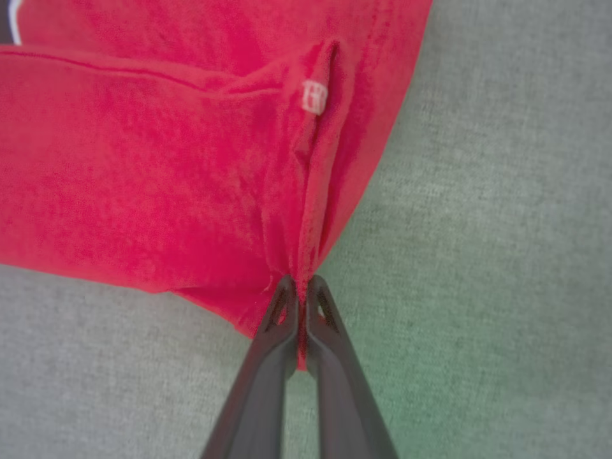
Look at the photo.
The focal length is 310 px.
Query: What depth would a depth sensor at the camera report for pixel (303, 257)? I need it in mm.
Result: 97 millimeters
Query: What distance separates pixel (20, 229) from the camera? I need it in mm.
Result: 106 millimeters
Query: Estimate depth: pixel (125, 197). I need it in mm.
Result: 105 millimeters
